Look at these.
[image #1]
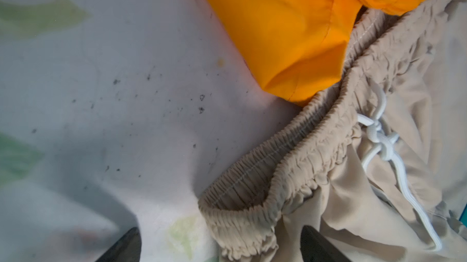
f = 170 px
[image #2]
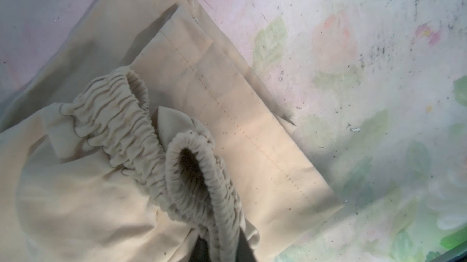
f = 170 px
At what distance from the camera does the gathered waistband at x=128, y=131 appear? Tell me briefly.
Depth: 11.1 centimeters.
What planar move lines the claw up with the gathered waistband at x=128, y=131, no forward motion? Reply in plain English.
Needs 5.7 centimeters to the left and 3.9 centimeters up to point at the gathered waistband at x=128, y=131.
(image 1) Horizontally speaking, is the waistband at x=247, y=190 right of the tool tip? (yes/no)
yes
